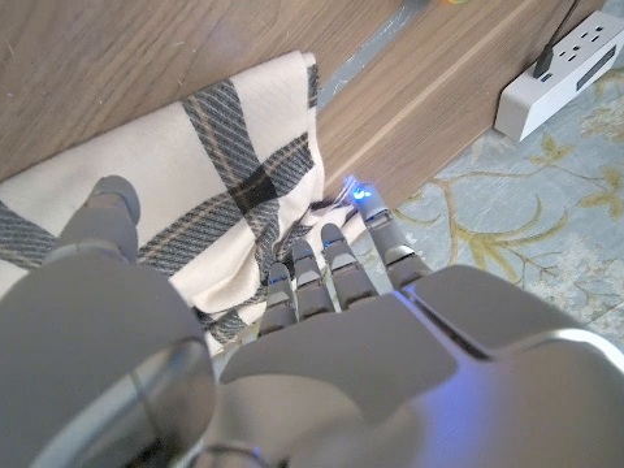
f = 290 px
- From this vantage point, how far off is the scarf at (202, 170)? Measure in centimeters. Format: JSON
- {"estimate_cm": 23.1}
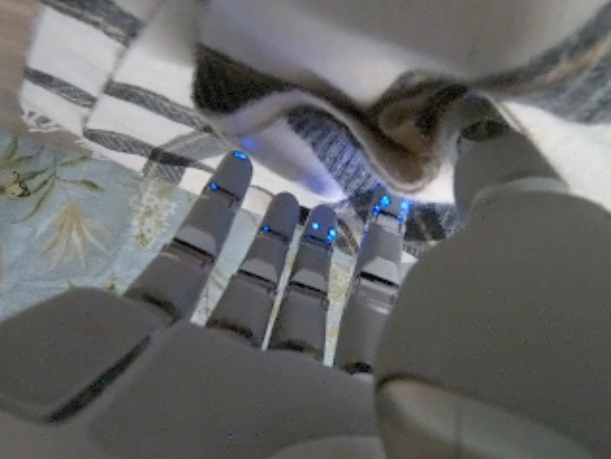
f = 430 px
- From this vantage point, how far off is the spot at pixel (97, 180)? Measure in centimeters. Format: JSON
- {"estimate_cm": 71.5}
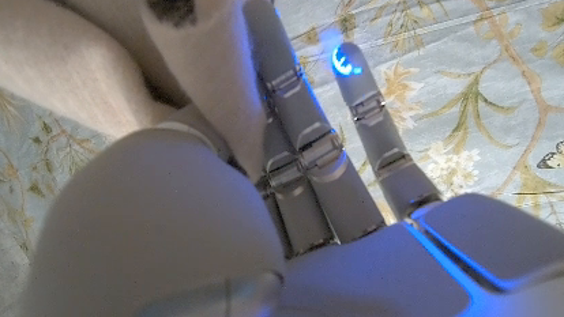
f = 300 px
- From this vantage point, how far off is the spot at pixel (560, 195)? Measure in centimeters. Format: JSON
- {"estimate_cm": 42.2}
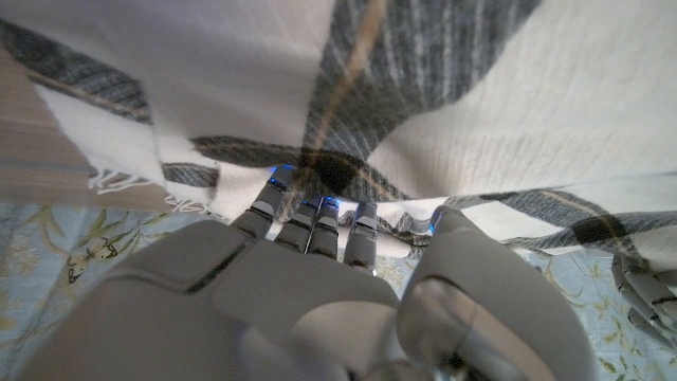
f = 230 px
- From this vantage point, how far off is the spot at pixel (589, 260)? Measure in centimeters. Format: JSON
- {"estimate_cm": 63.2}
